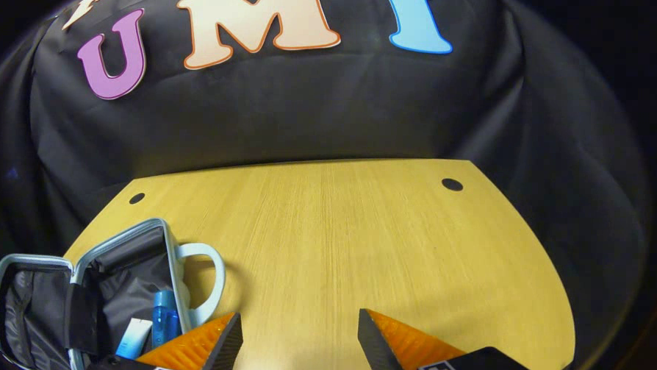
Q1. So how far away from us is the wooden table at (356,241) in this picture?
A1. 15.3 inches

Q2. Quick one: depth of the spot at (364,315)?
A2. 5.3 inches

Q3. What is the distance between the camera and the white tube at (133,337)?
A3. 7.0 inches

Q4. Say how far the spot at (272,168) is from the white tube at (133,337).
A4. 21.6 inches

